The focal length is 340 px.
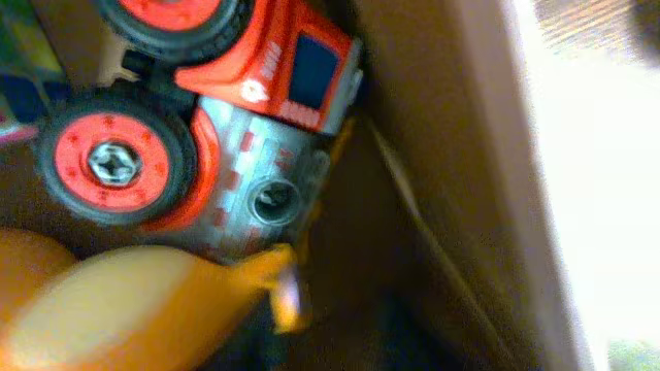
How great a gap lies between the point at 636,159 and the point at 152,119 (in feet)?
0.710

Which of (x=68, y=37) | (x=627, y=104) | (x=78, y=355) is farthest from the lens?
(x=627, y=104)

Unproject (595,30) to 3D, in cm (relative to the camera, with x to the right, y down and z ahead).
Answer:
(12.0, -7.2, 15.1)

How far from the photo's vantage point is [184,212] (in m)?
0.094

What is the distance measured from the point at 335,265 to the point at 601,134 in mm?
145

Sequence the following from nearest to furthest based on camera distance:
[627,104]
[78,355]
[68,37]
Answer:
[78,355]
[68,37]
[627,104]

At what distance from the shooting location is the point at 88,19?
12.8 centimetres

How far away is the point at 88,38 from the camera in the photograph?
12.9 centimetres

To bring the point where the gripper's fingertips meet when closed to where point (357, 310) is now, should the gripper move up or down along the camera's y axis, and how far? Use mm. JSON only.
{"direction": "down", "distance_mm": 27}

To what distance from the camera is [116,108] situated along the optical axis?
0.260ft

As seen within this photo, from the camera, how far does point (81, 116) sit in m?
0.079

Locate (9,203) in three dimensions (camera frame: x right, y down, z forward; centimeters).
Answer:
(-13.4, 0.7, 13.8)

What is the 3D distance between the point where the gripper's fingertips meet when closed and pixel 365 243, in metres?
0.066

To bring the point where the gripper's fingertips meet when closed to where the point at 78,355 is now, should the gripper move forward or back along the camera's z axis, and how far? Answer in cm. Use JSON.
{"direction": "back", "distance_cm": 1.8}

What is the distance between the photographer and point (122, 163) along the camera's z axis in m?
0.083

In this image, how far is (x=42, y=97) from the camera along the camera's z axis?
112mm

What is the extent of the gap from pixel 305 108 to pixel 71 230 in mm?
122

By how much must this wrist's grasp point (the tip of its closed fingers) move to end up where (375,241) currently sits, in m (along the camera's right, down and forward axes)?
(0.022, -0.008, 0.064)

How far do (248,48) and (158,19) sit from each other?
0.021 m

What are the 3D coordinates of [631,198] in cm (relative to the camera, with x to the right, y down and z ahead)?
(15.6, 0.6, 17.2)

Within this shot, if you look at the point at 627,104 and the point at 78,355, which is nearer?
the point at 78,355

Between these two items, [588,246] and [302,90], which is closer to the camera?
[302,90]

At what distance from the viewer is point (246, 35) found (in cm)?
8.2

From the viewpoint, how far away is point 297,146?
3.91 inches

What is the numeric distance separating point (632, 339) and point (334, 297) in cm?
17.9

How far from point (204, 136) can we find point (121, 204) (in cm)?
2.7

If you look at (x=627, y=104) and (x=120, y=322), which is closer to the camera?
(x=120, y=322)
